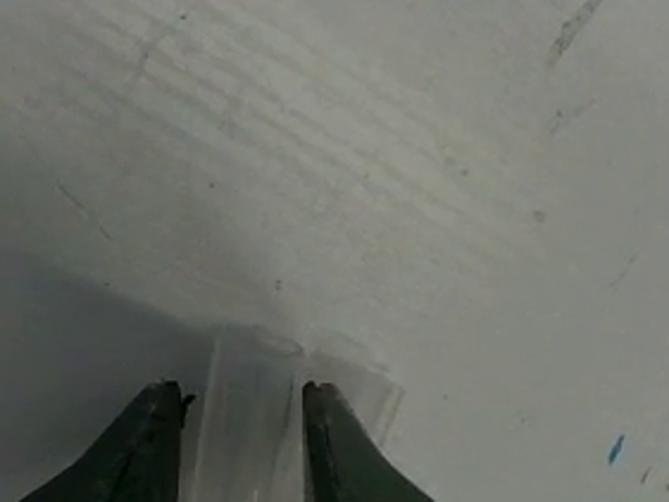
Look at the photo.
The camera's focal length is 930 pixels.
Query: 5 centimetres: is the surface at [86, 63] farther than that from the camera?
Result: Yes
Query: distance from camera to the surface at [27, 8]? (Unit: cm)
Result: 12.9 centimetres
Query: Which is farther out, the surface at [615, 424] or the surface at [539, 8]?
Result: The surface at [615, 424]
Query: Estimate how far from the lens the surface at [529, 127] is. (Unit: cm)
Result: 16.2 centimetres
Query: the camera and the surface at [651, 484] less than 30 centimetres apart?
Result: Yes
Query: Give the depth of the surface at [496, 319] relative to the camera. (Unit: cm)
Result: 16.9 centimetres
